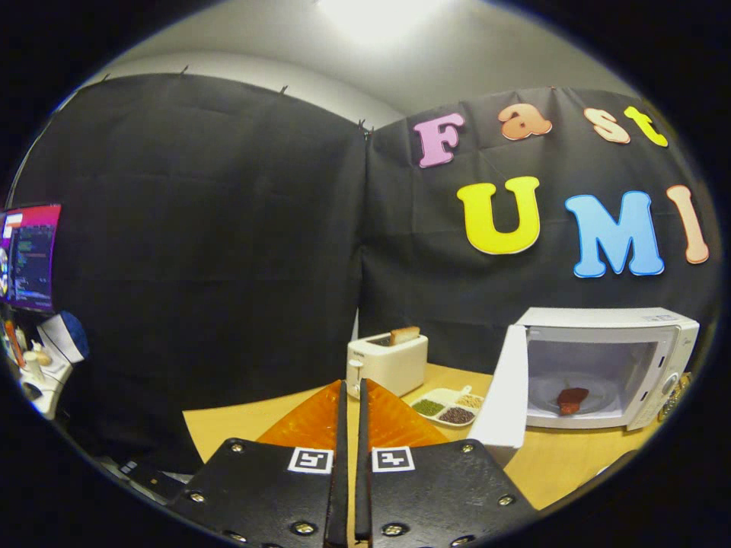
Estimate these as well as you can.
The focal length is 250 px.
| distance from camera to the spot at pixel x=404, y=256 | 0.984 meters. |
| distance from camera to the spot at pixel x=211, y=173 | 0.686 meters. |
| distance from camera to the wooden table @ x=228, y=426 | 0.359 meters. |
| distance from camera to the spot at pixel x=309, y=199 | 0.962 meters. |
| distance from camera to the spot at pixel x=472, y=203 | 0.820 meters. |
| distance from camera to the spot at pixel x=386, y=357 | 0.505 meters. |
